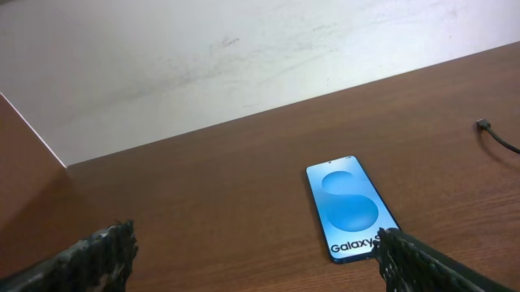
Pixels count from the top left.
Tell me the distance between the camera and the phone. ~29.4 cm
will need to grip the phone, how wide is it ~7.4 cm
